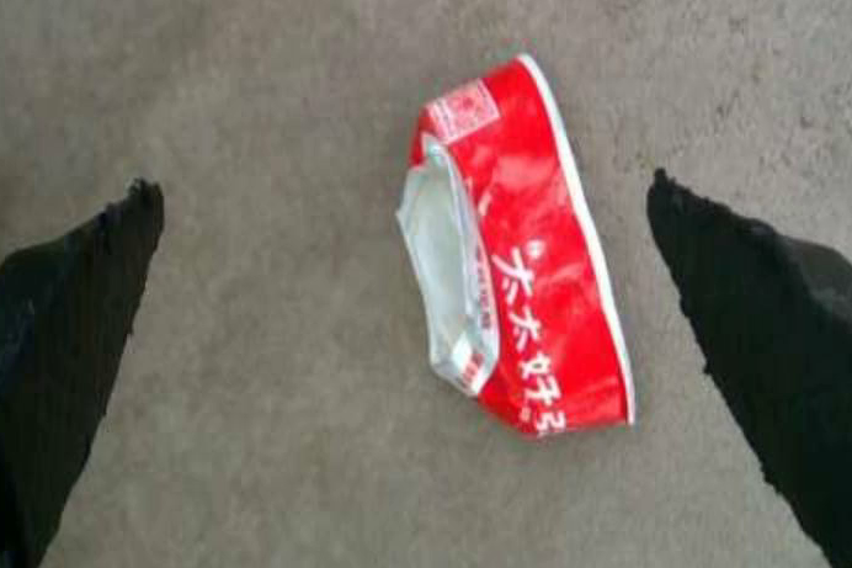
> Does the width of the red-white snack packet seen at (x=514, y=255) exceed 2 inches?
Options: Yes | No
Yes
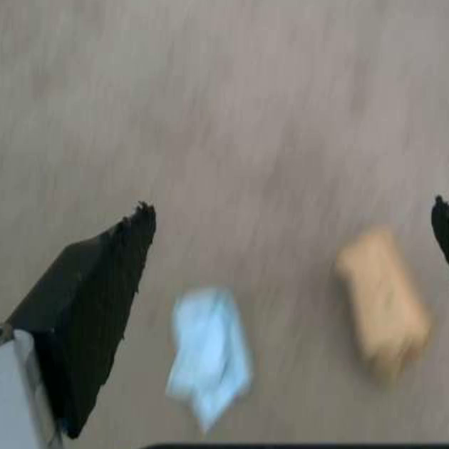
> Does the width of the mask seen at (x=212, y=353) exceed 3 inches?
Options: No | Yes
Yes
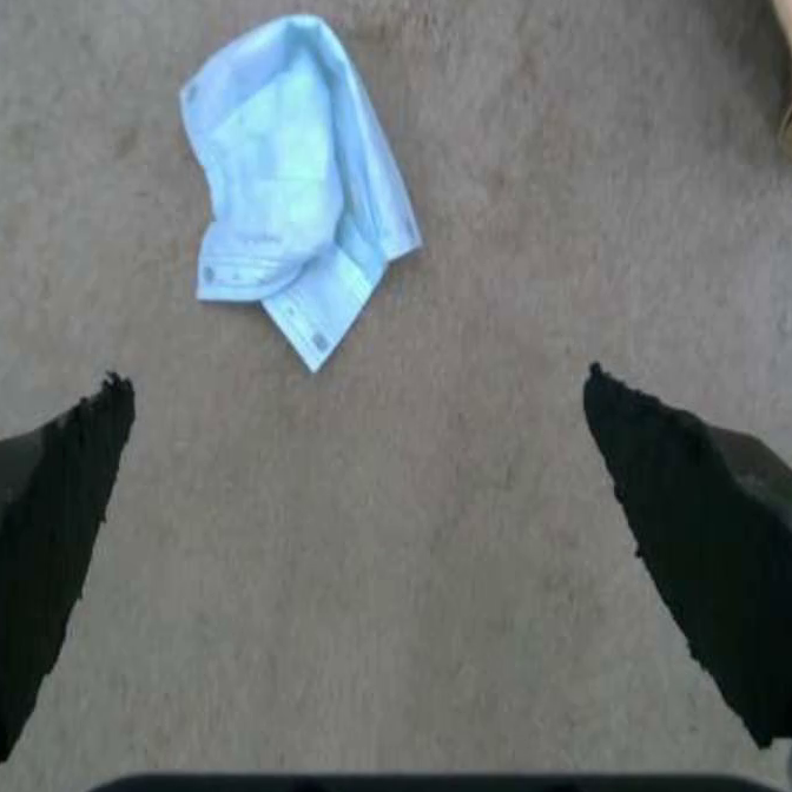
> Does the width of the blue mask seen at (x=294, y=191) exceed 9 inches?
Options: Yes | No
No
